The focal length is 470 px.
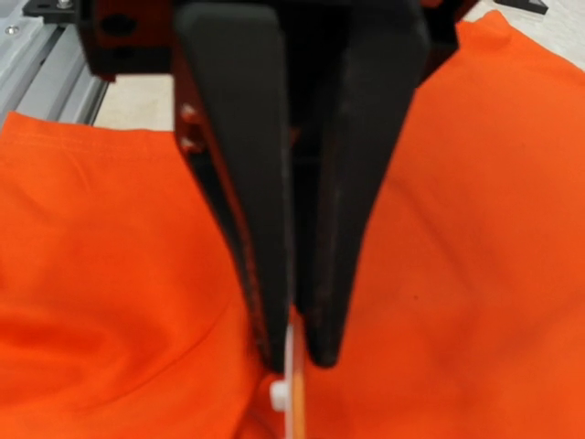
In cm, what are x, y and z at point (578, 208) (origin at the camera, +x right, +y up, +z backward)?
(16.8, 0.6, -24.4)

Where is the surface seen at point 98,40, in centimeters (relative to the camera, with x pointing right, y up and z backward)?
(-4.2, 4.0, -9.6)

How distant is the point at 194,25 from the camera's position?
8.2cm

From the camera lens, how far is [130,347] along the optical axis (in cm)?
15.7

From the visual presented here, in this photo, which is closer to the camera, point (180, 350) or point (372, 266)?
point (180, 350)

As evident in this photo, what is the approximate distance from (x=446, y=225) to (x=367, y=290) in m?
0.060

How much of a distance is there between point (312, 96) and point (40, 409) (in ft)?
0.422

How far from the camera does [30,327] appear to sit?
15.4 cm

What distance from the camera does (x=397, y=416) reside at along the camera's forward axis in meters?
0.152

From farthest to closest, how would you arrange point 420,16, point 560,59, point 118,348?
point 560,59, point 118,348, point 420,16

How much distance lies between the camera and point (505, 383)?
0.542ft

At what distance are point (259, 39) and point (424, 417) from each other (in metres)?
0.134

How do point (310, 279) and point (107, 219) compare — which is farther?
point (107, 219)

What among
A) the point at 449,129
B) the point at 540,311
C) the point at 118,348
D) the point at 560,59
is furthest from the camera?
the point at 560,59

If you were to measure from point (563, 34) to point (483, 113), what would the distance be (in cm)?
26.8

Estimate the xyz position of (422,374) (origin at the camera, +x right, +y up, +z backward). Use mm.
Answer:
(50, -57, -164)

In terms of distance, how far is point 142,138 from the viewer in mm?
230

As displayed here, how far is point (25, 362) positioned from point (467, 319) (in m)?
0.170

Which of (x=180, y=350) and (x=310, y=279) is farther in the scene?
(x=180, y=350)

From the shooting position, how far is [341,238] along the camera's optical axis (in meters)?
0.097

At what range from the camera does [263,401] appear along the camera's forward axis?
151 mm

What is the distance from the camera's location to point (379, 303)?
18.2cm

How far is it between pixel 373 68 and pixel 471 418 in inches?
5.09
